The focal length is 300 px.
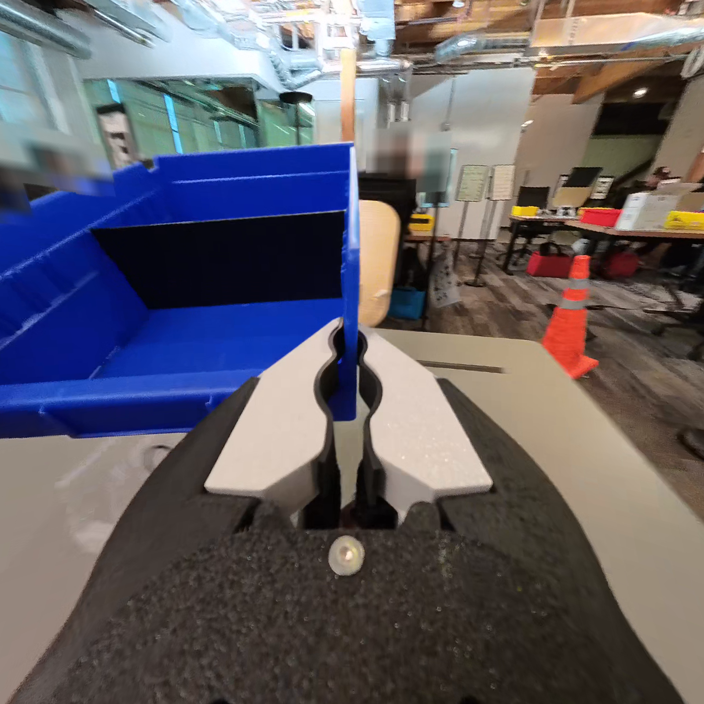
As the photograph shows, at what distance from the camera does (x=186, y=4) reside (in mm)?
3369

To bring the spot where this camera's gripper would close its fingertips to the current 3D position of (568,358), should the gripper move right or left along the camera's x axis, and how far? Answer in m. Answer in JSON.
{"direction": "right", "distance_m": 1.290}

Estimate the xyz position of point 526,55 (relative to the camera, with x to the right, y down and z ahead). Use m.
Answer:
(2.369, -4.024, 4.004)

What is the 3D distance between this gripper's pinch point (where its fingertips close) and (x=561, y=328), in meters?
1.983

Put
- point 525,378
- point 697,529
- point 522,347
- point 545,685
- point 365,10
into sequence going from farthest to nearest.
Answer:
point 365,10, point 522,347, point 525,378, point 697,529, point 545,685

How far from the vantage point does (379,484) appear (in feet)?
0.236

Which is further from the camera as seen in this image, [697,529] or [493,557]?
[697,529]

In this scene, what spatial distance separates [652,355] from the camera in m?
2.092

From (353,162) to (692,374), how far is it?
2733mm

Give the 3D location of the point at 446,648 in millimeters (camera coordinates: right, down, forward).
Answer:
(13, 40, 40)

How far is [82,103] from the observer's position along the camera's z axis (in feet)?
14.833

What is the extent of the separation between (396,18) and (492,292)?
168.48 inches

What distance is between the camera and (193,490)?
6.4 centimetres

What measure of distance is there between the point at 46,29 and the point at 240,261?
260.54 inches

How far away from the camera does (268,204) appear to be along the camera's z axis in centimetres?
32.7

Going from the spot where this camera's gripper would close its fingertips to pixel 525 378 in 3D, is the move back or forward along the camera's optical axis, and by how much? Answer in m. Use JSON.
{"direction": "forward", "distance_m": 0.448}

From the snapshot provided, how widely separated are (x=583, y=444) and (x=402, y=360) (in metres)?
0.497

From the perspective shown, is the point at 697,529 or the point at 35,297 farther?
the point at 697,529

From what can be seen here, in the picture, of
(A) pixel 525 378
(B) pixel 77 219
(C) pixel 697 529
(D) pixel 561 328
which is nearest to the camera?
(B) pixel 77 219

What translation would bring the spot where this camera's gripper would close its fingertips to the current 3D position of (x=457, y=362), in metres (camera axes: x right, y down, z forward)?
(0.233, 0.037, 0.500)

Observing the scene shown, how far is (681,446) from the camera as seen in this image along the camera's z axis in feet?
4.400

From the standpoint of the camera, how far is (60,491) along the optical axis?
0.361m

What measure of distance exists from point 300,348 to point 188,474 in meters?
0.054

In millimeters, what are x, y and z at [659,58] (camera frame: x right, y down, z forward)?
(4490, -4292, 4319)

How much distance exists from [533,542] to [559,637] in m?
0.015

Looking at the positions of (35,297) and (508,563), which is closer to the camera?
(508,563)

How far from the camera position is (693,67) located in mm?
4264
